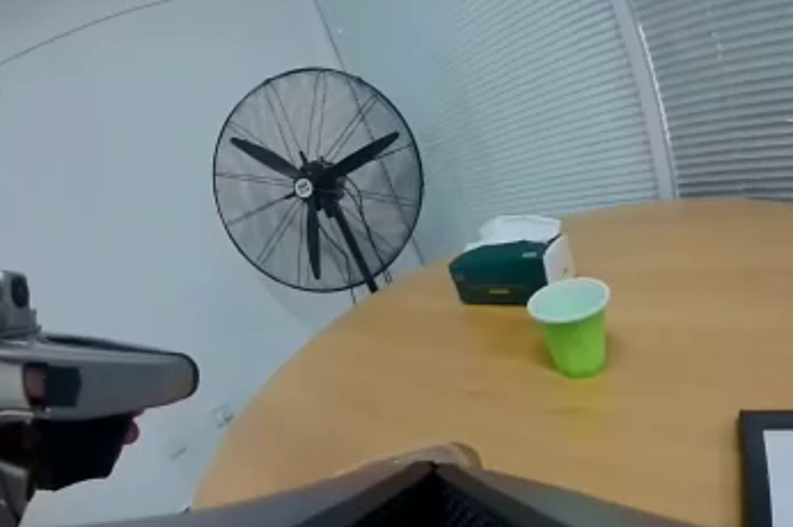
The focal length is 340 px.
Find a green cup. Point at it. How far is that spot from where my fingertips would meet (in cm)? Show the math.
Where the fingertips would meet: at (414, 460), depth ≈ 10.7 cm
Green cup: at (569, 328), depth ≈ 28.1 cm
Forward = object depth − fingertip depth = 28.1 − 10.7 = 17.4 cm
Right of the fingertips ≈ 12.0 cm
Down from the fingertips ≈ -2.7 cm
Straight-line distance = √(forward² + right² + down²) = √(17.4² + 12.0² + (-2.7)²) = 21.3 cm
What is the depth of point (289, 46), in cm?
123.8
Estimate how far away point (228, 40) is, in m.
1.11
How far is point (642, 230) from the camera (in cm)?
55.1
